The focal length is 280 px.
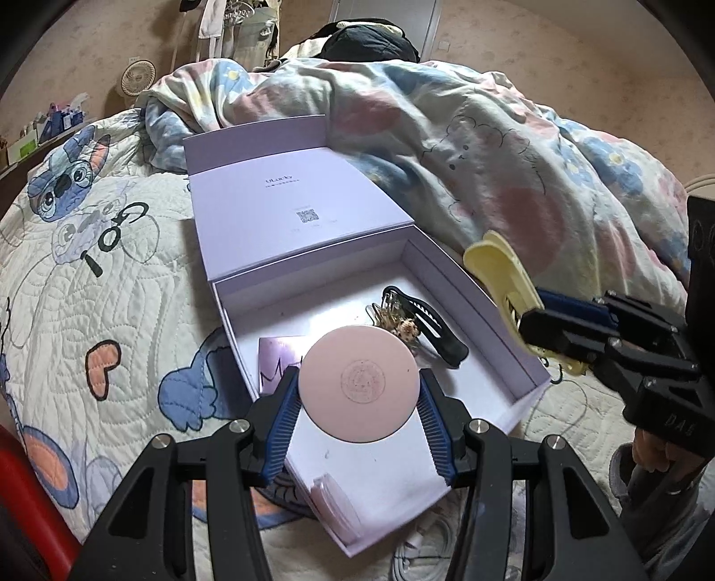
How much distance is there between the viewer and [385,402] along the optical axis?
0.102 metres

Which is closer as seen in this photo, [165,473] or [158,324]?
[165,473]

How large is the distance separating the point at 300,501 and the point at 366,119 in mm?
465

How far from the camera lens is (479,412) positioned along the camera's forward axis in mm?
228

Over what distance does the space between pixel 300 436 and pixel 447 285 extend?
8.23 inches

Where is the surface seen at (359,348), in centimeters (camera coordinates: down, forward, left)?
(1.9, 11.1, -0.1)

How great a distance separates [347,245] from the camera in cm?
26.5

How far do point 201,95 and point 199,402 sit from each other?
24.41 inches

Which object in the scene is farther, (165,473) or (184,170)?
(184,170)

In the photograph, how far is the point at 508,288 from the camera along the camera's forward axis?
0.401ft

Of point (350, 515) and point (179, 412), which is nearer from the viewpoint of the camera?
point (350, 515)

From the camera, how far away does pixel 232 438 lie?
0.228 ft

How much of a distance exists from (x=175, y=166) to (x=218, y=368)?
0.453 meters

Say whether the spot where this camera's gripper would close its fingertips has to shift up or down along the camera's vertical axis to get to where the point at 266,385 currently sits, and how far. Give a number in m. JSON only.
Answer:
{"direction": "down", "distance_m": 0.030}

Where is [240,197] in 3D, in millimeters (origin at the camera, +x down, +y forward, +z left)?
(-119, 276, 131)

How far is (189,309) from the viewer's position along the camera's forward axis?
24.1 cm

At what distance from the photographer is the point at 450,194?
1.104ft

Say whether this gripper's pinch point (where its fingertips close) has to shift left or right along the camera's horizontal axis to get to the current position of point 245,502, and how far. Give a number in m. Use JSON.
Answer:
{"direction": "left", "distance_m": 0.026}

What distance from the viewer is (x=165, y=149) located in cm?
39.9

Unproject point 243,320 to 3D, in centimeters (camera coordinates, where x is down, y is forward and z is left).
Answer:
(1.7, 24.6, 10.8)

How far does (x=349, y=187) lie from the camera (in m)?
0.317

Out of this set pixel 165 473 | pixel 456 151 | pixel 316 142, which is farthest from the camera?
pixel 316 142

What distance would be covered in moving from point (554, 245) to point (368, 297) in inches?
9.72

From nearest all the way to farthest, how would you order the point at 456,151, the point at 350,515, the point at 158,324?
the point at 350,515 < the point at 158,324 < the point at 456,151

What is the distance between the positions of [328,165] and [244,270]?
218mm

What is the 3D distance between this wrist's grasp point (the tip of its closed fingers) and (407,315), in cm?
12.8

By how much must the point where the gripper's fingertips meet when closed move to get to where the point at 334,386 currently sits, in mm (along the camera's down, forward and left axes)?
(-2, -27, 8)
